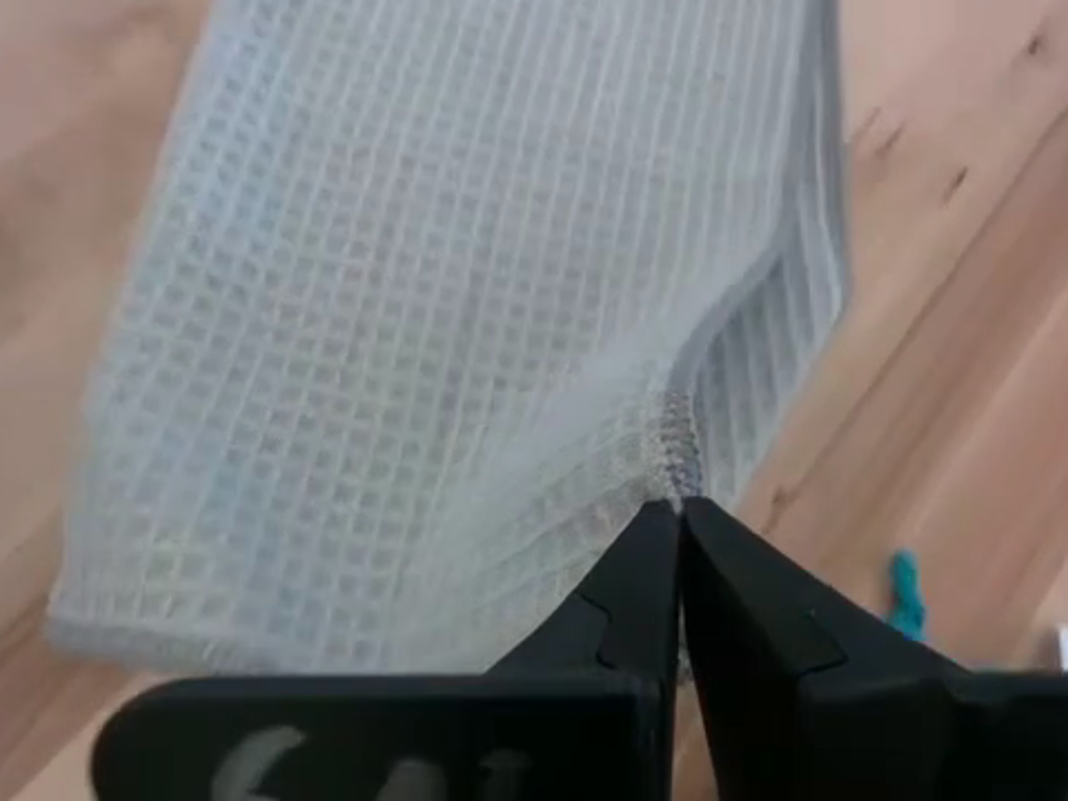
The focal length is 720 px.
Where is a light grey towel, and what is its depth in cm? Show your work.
Location: (483, 292)
Opposite edges: (110, 335), (826, 335)
Apparent size = 826 - 110 = 716 px
Actual size ≈ 19.8 cm
Depth = focal length × actual size / apparent size = 720 × 19.8 / 716 = 19.9 cm
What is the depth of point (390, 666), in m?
0.174
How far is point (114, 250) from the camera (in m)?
0.198
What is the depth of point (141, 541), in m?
0.168
